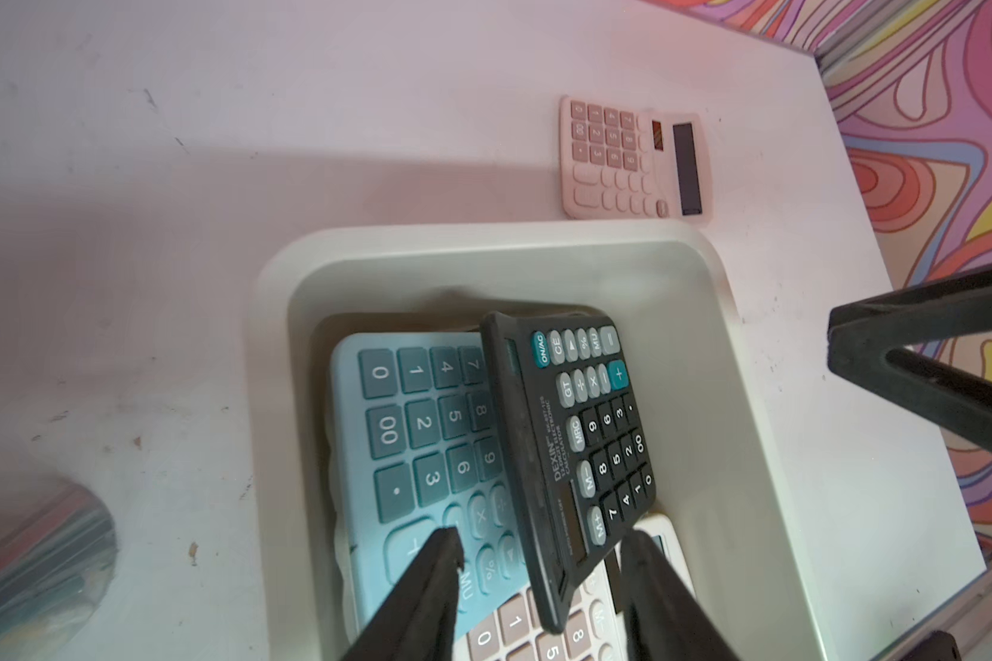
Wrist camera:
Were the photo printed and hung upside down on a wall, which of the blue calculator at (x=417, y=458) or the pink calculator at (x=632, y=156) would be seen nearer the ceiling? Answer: the blue calculator
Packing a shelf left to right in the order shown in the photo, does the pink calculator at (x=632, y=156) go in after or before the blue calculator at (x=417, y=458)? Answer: after
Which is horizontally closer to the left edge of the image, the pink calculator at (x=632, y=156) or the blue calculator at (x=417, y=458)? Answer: the blue calculator
